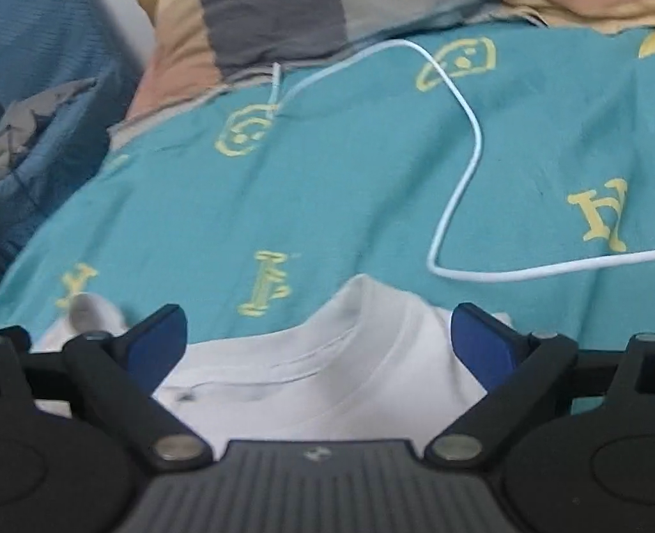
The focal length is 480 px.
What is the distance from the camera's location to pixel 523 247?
23.4 cm

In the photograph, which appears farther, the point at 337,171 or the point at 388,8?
the point at 388,8

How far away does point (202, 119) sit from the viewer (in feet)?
1.557

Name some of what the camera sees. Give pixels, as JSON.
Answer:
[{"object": "white cable", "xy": [474, 162]}]

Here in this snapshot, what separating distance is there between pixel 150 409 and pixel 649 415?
3.04 inches

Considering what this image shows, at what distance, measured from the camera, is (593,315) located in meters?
0.201

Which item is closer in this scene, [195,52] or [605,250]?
[605,250]

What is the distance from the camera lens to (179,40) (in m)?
0.530

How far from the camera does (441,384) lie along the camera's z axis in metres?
0.181

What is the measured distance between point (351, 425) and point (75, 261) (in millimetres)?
314

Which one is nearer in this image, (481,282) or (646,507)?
(646,507)

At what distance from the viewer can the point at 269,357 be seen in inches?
9.39

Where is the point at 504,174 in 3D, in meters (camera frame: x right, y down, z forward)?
(0.107, -0.053, 0.268)

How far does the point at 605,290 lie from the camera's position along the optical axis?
0.206 meters

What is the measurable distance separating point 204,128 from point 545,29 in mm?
345

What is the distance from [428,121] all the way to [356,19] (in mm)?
193

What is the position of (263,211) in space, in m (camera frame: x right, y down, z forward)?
(-0.045, -0.038, 0.331)

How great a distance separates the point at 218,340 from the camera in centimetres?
26.2
